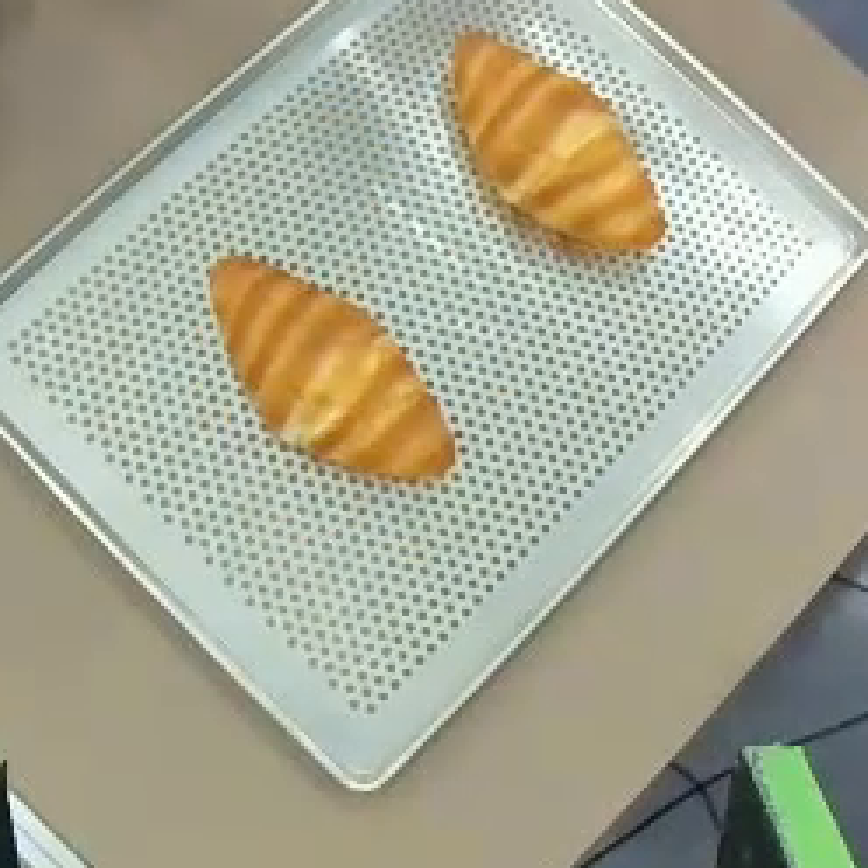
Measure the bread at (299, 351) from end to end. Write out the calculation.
Actual size: about 14.3 cm
Edge pixels: (215, 268), (426, 478)
Size in the image = sqrt((426 - 215)^2 + (478 - 268)^2) = 298 px
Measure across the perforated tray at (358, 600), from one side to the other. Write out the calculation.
Actual size: about 30.7 cm
Edge pixels: (203, 102), (624, 523)
Size in the image = sqrt((624 - 203)^2 + (523 - 102)^2) = 595 px
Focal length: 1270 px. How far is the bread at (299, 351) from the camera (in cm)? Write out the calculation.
Depth = focal length * actual size / size in the image = 1270 * 14.3 / 298 = 60.9 cm
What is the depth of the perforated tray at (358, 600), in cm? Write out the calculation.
Depth = focal length * actual size / size in the image = 1270 * 30.7 / 595 = 65.5 cm
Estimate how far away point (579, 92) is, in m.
0.619
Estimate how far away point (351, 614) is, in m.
0.598
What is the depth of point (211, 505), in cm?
60.6
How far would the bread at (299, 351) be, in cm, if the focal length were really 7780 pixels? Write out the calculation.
Depth = focal length * actual size / size in the image = 7780 * 14.3 / 298 = 373.3 cm
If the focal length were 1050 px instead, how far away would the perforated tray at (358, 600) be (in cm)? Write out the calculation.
Depth = focal length * actual size / size in the image = 1050 * 30.7 / 595 = 54.2 cm
